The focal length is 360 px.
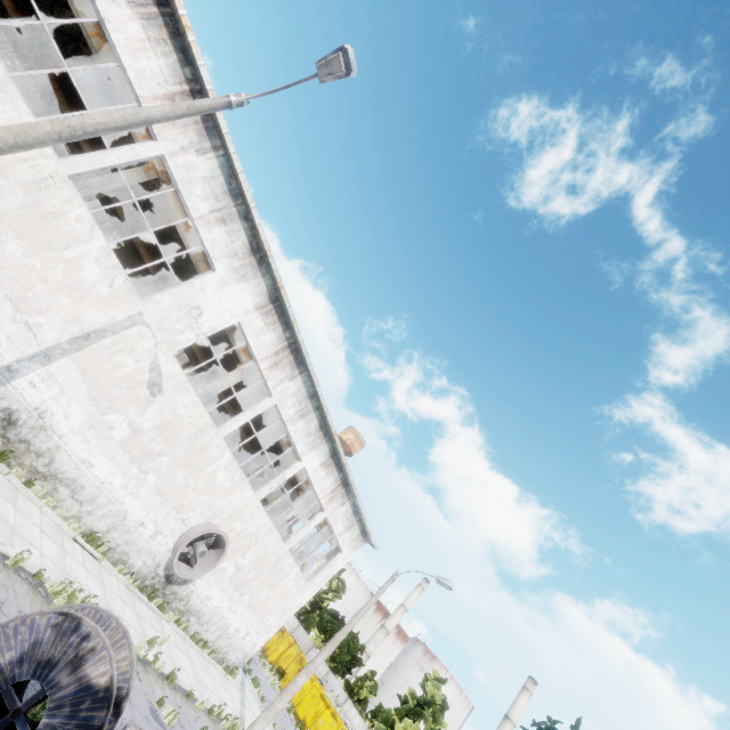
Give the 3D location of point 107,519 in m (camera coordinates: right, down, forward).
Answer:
(-9.15, 5.50, 12.98)

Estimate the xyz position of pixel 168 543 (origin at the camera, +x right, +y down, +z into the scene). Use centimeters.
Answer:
(-794, 721, 1473)

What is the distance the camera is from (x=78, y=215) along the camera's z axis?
10.2 metres

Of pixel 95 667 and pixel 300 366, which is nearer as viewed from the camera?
pixel 95 667

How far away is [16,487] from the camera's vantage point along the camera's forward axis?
412 inches

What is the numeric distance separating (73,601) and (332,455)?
461 inches

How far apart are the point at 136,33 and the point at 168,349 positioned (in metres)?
8.95

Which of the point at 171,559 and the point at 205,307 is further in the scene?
the point at 171,559

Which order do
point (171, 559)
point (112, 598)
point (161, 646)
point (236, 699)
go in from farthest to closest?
point (236, 699)
point (171, 559)
point (161, 646)
point (112, 598)

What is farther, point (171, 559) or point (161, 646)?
point (171, 559)

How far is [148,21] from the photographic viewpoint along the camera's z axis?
10.0m

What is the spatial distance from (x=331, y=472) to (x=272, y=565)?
215 inches

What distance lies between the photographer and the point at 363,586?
74750 millimetres

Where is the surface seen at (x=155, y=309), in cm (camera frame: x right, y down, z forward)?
(-694, -184, 1211)

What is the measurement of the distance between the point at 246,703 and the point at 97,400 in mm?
17654

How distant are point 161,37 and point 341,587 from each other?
52.0 m

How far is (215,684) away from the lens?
15797 millimetres

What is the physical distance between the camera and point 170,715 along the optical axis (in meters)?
10.3

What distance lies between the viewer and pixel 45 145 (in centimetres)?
636

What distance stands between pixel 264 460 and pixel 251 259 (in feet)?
73.9

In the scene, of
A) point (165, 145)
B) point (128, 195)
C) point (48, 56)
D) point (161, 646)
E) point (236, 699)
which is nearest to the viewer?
point (165, 145)

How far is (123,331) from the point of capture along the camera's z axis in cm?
1170

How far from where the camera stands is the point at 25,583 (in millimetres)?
8203
